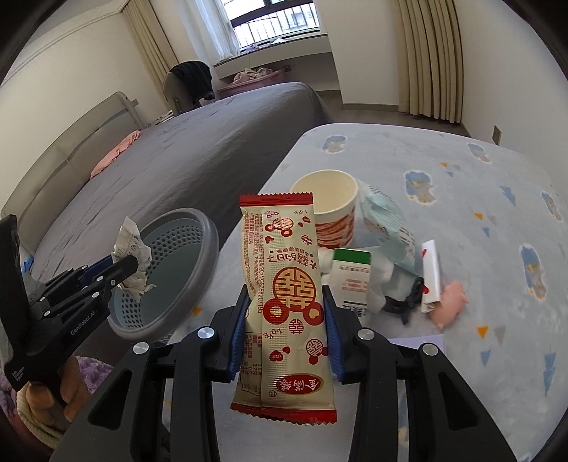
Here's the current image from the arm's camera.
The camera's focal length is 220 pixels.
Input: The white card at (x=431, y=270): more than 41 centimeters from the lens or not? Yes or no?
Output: no
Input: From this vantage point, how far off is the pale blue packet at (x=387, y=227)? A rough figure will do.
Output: about 17 centimeters
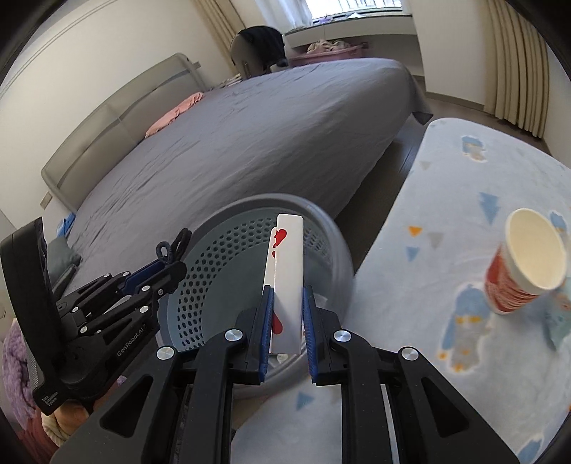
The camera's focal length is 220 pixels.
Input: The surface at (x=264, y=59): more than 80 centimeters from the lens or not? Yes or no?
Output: yes
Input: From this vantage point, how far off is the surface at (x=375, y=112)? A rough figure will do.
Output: about 55 centimeters
